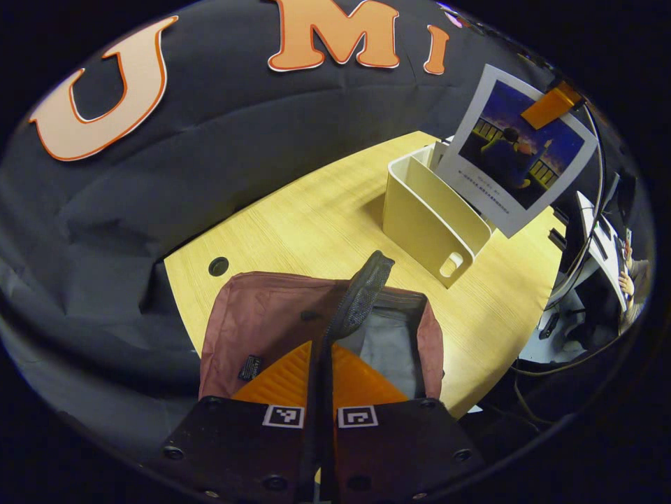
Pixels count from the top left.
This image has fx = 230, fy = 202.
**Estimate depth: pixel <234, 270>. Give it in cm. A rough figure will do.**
48 centimetres

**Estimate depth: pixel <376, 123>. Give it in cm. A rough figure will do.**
62 centimetres

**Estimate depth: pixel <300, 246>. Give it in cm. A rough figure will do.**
52 centimetres

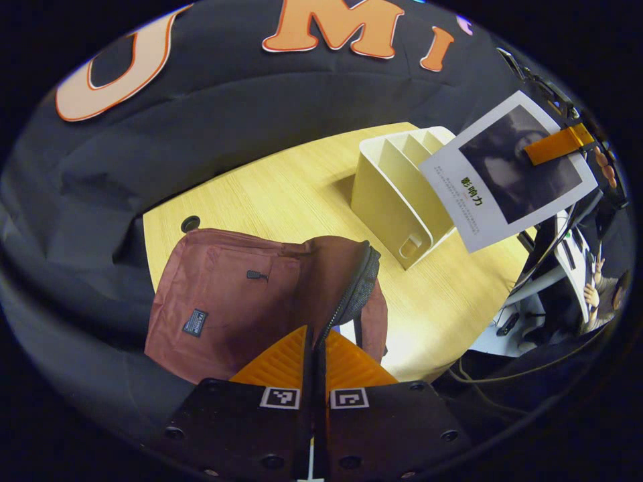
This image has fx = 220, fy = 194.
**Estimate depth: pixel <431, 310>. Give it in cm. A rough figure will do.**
40 centimetres

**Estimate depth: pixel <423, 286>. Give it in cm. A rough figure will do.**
43 centimetres

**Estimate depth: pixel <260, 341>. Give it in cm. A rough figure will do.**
28 centimetres

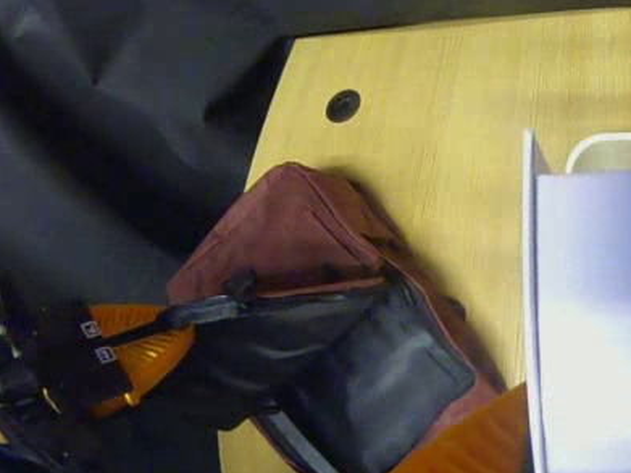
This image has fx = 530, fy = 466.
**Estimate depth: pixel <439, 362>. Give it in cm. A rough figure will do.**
50 centimetres

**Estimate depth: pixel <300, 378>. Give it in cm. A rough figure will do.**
60 centimetres

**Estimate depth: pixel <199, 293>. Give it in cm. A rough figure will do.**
61 centimetres

